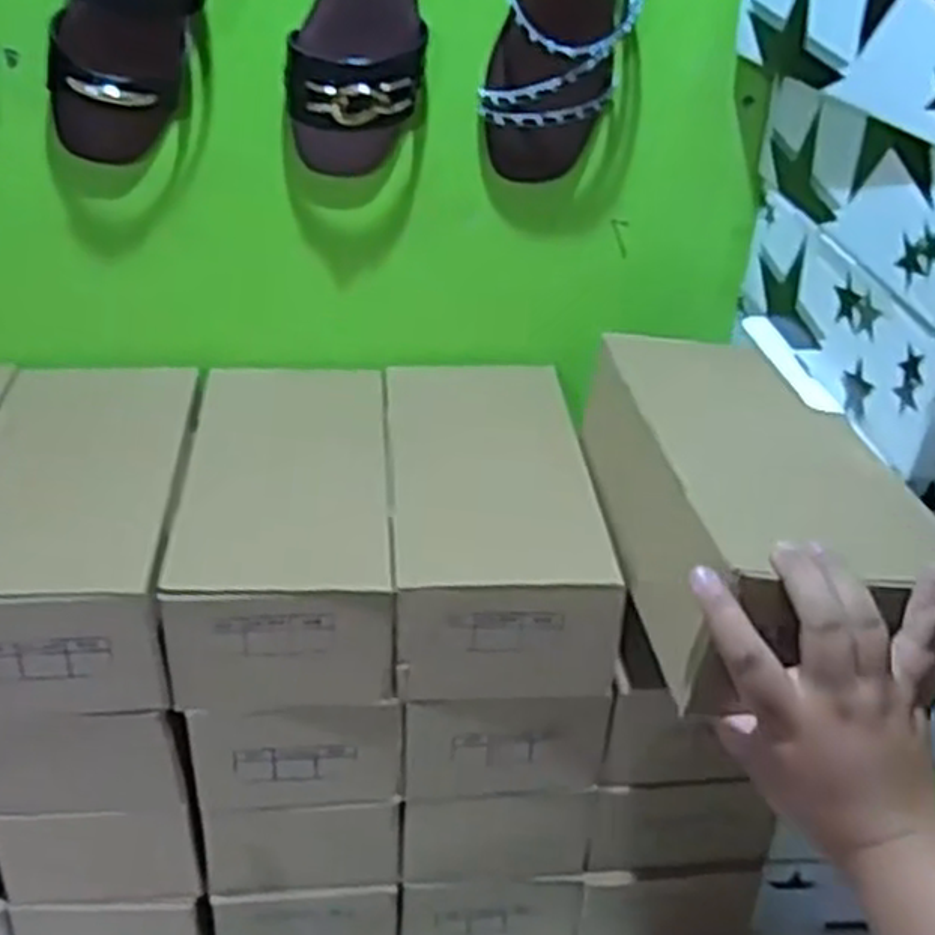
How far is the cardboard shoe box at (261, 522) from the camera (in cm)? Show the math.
Edge pixels: (276, 370), (276, 709)
Real size ≈ 24.5 cm
Apparent size = 709 - 370 = 339 px
Focal length ≈ 1030 px
Depth = focal length · real size / apparent size = 1030 · 24.5 / 339 = 74.4 cm
